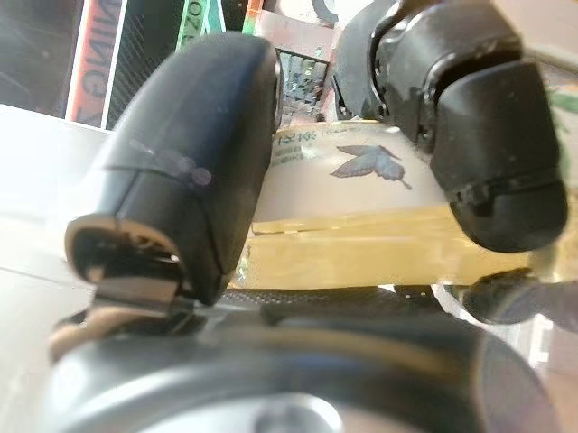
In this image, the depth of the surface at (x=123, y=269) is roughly 0.054 metres.
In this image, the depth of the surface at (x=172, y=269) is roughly 0.054 metres.
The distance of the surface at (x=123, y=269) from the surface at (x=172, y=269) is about 0.010 metres.
